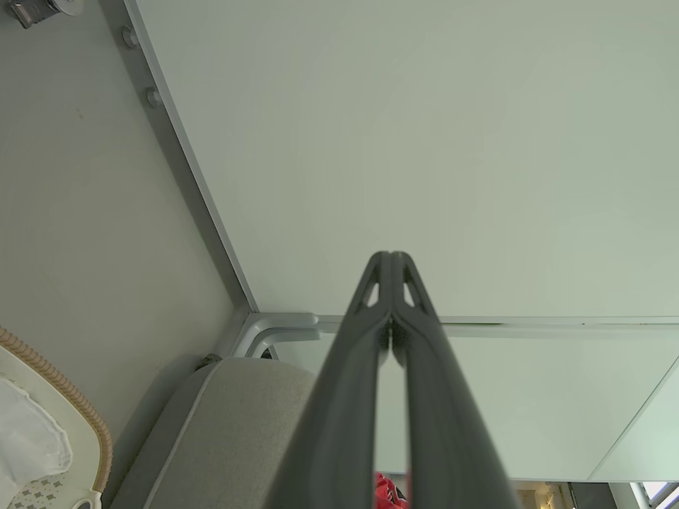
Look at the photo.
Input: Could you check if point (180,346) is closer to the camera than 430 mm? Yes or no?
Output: no
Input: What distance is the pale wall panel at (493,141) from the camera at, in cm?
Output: about 52.9 cm
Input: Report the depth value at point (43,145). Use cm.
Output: about 46.7 cm
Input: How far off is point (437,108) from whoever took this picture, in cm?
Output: about 51.6 cm
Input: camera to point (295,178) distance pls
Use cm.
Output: about 64.4 cm
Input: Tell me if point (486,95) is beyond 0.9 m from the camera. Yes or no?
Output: no
